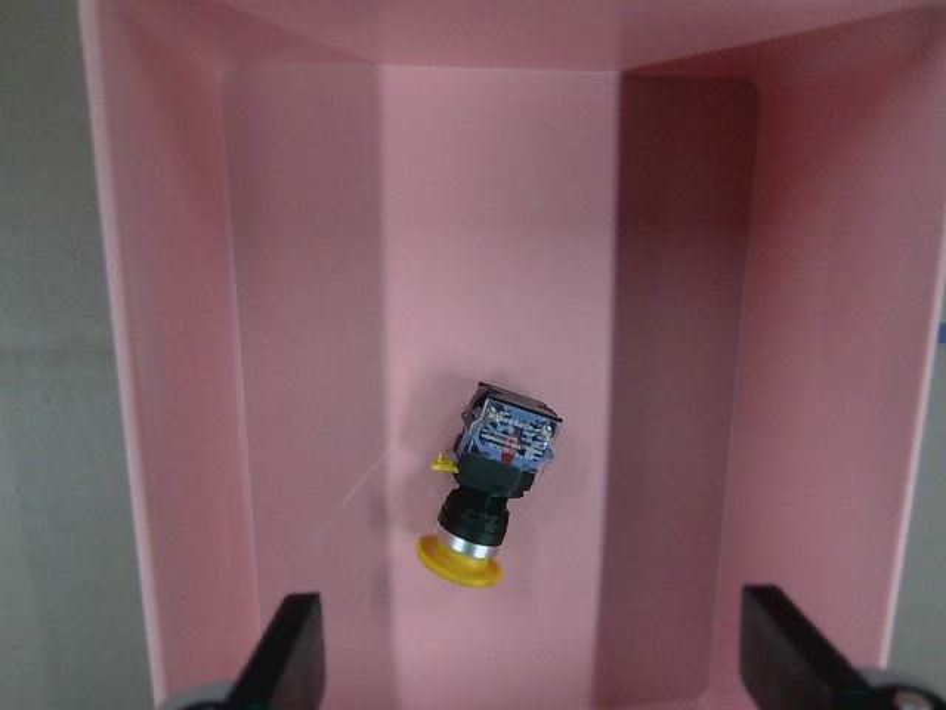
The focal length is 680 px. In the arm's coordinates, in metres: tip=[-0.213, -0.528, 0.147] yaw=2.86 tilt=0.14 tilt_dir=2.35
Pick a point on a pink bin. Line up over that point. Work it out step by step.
Pink bin: pixel (179, 372)
Spot straight below the gripper: (471, 456)
Gap right in the picture ≈ -0.097 m
Gap up in the picture ≈ 0.045 m
Picture right, in the arm's axes = (cos(yaw), sin(yaw)) = (cos(2.86), sin(2.86)) = (-0.961, 0.278)
Picture up, in the arm's axes = (-sin(yaw), cos(yaw)) = (-0.278, -0.961)
Move = gap right · picture right + gap up · picture up = -0.097 · (-0.961, 0.278) + 0.045 · (-0.278, -0.961) = (0.081, -0.070) m
Goal = tip + move = (-0.213, -0.528) + (0.081, -0.070) = (-0.132, -0.598) m
Distance to move = √(0.081² + (-0.070)²) = 0.107 m
Lined up already (within 0.02 m)? 0.107 ≥ 0.02, so no
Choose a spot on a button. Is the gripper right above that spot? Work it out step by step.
Button: pixel (491, 479)
Spot straight below the gripper: (471, 456)
Gap right in the picture ≈ 0.008 m
Gap up in the picture ≈ -0.010 m
Picture right, in the arm's axes = (cos(yaw), sin(yaw)) = (cos(2.86), sin(2.86)) = (-0.961, 0.278)
Picture up, in the arm's axes = (-sin(yaw), cos(yaw)) = (-0.278, -0.961)
Move = gap right · picture right + gap up · picture up = 0.008 · (-0.961, 0.278) + (-0.010) · (-0.278, -0.961) = (-0.005, 0.012) m
Goal = tip + move = (-0.213, -0.528) + (-0.005, 0.012) = (-0.218, -0.516) m
Distance to move = √((-0.005)² + 0.012²) = 0.013 m
Lined up (within 0.02 m)? 0.013 < 0.02, so yes
